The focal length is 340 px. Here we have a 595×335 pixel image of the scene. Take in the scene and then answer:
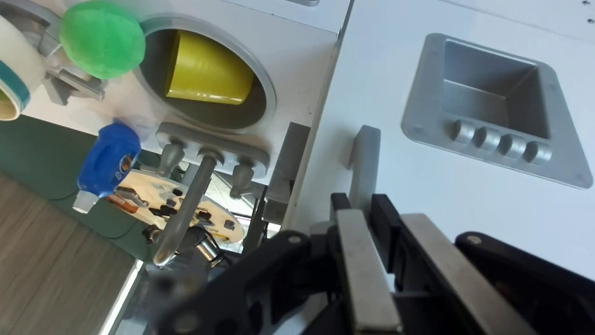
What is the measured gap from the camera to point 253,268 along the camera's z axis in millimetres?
99

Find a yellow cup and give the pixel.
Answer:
(209, 70)

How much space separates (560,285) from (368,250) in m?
0.06

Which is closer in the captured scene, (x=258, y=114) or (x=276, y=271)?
(x=276, y=271)

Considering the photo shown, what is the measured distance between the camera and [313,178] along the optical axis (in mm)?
199

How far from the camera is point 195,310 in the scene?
3.22 inches

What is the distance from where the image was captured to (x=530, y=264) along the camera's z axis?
10.8 cm

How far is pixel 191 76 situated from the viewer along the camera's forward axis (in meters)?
0.35

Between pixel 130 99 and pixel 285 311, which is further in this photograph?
pixel 130 99

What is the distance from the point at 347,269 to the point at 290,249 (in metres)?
0.02

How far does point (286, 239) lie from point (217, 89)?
285 millimetres

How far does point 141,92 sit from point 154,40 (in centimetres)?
8.2

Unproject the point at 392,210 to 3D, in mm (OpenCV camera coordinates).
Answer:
(42, 18, 151)

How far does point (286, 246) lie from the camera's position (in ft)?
0.36

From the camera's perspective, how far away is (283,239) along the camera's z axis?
11.5 centimetres

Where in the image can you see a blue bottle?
(109, 160)

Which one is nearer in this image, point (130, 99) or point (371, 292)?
point (371, 292)

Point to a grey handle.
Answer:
(365, 158)

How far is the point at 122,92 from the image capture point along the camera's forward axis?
1.341 ft

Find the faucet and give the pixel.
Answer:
[186, 210]

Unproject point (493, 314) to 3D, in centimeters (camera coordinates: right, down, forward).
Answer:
(4.4, 3.2, 7.6)
